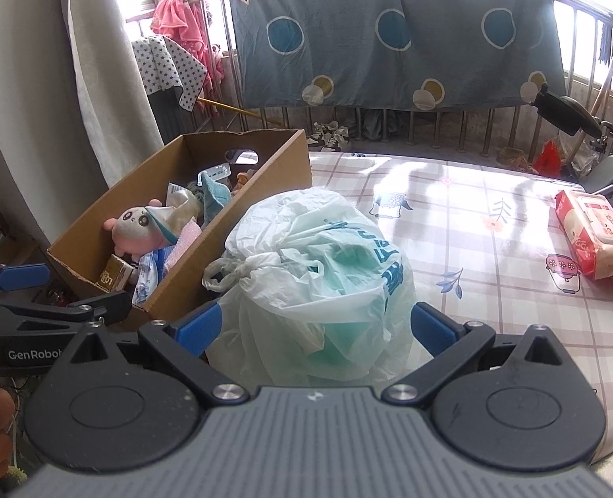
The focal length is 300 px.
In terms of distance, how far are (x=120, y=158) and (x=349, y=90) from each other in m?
1.143

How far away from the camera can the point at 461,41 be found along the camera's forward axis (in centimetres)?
98.1

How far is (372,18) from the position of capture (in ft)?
3.473

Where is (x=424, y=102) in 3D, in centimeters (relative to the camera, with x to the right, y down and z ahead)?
(59.1, -73.1, 127.9)

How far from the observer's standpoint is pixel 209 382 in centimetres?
6.2

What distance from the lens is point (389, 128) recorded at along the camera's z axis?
1508 millimetres

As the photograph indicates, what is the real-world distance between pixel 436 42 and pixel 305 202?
131.1 cm

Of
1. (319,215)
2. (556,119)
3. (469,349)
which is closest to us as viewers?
(469,349)

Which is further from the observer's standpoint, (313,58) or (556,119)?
(313,58)

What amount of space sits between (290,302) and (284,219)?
101 mm

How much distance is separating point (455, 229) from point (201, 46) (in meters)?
1.789

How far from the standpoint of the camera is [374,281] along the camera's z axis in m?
0.204

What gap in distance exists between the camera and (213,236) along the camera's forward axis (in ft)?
0.997

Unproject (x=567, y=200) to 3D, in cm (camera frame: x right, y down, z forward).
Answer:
(43.8, -7.7, 35.1)

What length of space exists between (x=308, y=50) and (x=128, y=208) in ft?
4.219

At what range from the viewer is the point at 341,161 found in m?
0.590

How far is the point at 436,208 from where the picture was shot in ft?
1.458

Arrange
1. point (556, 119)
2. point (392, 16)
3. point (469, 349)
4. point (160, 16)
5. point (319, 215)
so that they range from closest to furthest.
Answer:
point (469, 349) < point (319, 215) < point (556, 119) < point (392, 16) < point (160, 16)

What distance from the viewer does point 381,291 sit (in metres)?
0.188

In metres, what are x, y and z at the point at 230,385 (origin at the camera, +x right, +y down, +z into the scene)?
(-0.018, 0.032, 0.062)

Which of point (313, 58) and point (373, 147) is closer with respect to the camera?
point (313, 58)

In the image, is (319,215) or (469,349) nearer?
(469,349)

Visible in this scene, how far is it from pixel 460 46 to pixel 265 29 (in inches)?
39.07
